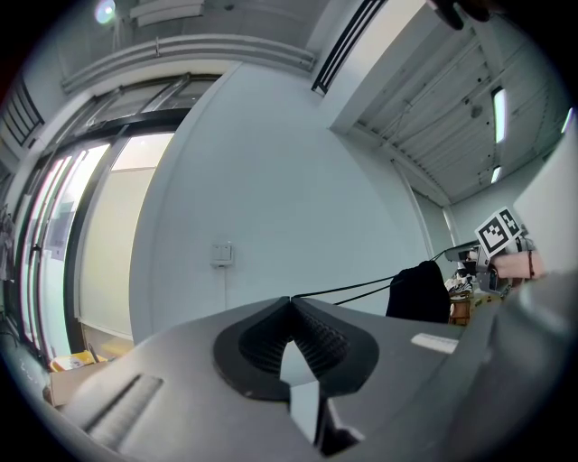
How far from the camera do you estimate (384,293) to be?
694 millimetres

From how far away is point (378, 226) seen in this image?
86.9 cm

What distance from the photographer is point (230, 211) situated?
22.14 inches

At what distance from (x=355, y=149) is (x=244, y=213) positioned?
4.186ft

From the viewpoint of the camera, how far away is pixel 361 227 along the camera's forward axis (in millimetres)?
797

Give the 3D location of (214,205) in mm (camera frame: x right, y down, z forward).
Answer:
(-324, -109, 546)

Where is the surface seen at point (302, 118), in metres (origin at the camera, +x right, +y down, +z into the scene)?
(0.135, -1.038, 1.047)

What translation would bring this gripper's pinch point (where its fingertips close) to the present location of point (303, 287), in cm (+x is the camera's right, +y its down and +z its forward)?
(5.8, 19.4, 44.6)

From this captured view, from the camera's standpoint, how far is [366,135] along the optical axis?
3.999 feet

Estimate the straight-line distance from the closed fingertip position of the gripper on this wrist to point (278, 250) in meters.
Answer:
0.470

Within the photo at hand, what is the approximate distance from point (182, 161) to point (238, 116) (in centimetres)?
56.8

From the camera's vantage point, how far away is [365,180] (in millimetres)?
1006

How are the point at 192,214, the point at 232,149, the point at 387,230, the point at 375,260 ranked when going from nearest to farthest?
1. the point at 192,214
2. the point at 232,149
3. the point at 375,260
4. the point at 387,230

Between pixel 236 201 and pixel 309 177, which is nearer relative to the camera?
pixel 236 201

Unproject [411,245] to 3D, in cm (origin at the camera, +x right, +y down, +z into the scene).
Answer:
(112.4, 14.5, 98.7)

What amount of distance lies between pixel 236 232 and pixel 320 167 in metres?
0.684

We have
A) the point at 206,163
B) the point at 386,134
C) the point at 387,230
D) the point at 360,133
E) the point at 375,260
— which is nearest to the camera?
the point at 206,163

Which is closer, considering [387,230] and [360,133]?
[387,230]

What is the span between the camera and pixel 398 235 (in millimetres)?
944

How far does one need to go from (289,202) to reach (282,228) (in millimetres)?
150

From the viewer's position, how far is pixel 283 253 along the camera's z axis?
1.898 ft

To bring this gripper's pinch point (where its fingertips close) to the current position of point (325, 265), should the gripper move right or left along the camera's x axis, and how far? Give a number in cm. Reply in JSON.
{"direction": "right", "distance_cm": 16.9}

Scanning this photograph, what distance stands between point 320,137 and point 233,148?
2.422 ft

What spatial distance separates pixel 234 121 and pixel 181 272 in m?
0.990

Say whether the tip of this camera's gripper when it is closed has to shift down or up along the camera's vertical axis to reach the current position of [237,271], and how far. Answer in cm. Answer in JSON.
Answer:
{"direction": "down", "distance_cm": 10.6}

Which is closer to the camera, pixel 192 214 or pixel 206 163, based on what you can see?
pixel 192 214

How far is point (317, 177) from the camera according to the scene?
808mm
